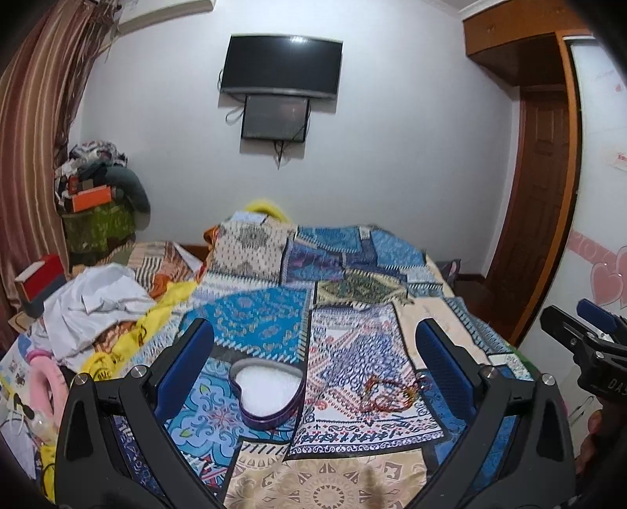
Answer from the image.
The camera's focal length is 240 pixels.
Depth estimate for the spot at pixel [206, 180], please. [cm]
143.0 cm
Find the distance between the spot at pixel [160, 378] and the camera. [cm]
6.2 cm
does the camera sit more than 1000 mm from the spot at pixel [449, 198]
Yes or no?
yes
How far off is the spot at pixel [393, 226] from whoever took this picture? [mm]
1715 mm
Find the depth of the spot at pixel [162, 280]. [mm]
824 mm
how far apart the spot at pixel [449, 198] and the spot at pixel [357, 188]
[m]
0.786 m
